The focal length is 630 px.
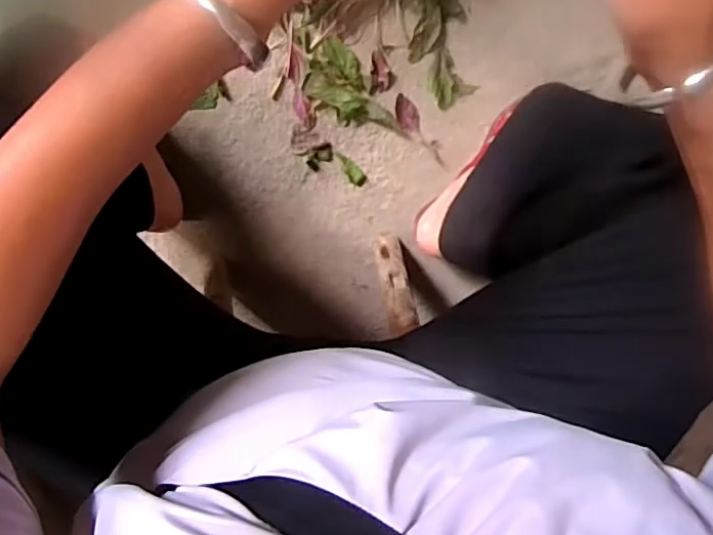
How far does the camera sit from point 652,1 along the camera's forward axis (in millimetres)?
204

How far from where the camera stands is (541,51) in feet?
2.184

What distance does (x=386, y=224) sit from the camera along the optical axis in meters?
0.711

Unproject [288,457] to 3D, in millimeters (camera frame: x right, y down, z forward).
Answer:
(-30, 80, 259)

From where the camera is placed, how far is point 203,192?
67.2 cm

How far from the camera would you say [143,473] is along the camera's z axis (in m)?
0.315

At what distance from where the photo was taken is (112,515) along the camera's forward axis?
221 millimetres

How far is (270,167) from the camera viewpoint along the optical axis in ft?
2.187

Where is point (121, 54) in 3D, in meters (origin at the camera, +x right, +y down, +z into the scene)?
(-0.093, -0.077, 0.219)

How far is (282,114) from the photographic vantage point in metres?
0.643

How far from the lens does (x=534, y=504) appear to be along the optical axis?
20.5 centimetres
